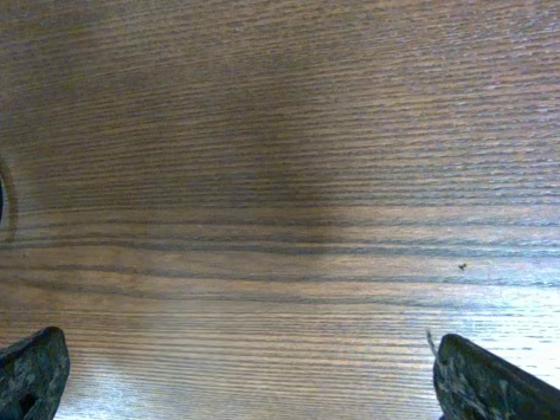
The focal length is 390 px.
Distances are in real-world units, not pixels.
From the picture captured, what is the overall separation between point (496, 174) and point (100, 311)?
165 mm

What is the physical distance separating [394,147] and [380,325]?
6.6cm

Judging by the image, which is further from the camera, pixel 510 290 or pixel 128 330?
pixel 128 330

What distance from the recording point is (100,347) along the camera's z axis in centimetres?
16.6

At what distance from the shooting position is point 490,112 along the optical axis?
130mm

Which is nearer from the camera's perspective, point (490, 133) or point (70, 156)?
point (490, 133)

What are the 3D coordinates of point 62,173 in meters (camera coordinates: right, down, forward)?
(-0.093, -0.016, 0.158)

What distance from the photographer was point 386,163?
0.451ft

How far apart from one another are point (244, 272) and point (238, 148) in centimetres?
4.8

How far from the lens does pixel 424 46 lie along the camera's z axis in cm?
13.1

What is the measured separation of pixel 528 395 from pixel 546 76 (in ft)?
0.340

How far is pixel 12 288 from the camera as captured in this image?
0.558ft

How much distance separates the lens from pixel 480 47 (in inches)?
5.05

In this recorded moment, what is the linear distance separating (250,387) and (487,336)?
9.1 centimetres

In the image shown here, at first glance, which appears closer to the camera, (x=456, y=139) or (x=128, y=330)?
(x=456, y=139)

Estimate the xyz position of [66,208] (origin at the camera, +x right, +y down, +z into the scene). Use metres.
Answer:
(-0.092, 0.000, 0.160)

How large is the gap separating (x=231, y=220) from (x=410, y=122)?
74mm

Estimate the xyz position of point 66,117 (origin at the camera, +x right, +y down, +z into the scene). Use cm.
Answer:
(-8.9, -3.9, 15.5)

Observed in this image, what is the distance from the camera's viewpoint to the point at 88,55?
15.0 cm

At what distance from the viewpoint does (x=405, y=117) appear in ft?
0.441

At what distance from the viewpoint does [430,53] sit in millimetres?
131
